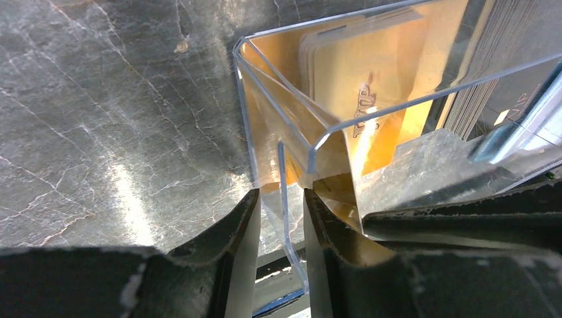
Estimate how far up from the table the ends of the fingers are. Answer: roughly 0.7 inches
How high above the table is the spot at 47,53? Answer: roughly 0.0 inches
